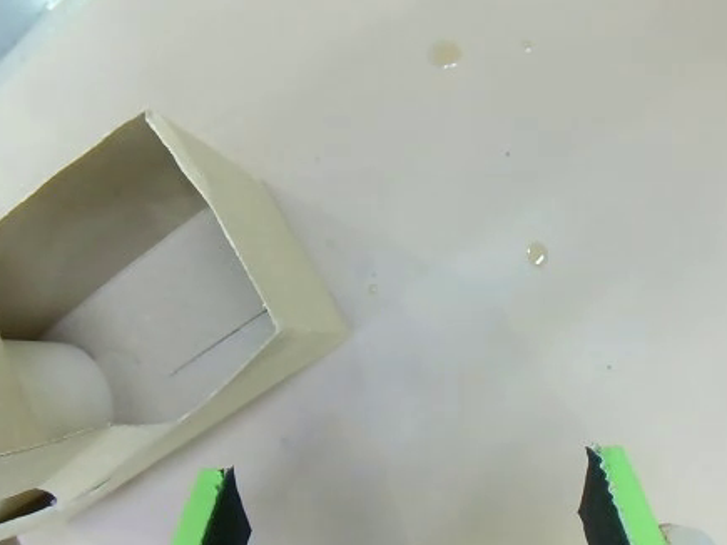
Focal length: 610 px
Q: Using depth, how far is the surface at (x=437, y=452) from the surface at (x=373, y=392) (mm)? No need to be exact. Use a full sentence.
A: Measured in 3D, the distance from the surface at (x=437, y=452) to the surface at (x=373, y=392) is 35 mm.
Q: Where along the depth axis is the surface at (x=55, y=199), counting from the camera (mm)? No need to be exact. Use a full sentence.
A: The distance between the camera and the surface at (x=55, y=199) comes out to 191 mm.
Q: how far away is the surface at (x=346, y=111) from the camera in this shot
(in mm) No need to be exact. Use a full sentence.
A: From the viewpoint of this photo, the surface at (x=346, y=111) is 258 mm away.
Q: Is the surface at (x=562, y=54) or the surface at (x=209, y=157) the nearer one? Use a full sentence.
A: Of the surface at (x=562, y=54) and the surface at (x=209, y=157), the lower depth value goes to the surface at (x=209, y=157).
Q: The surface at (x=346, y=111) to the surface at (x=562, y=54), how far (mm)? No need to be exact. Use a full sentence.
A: The direct distance between the surface at (x=346, y=111) and the surface at (x=562, y=54) works out to 97 mm.
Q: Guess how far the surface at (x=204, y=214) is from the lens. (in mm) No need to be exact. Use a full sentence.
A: Along the camera's viewing axis, the surface at (x=204, y=214) is 265 mm out.
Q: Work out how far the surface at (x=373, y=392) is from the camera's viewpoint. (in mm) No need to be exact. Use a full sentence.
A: The estimated depth of the surface at (x=373, y=392) from the camera is 240 mm.
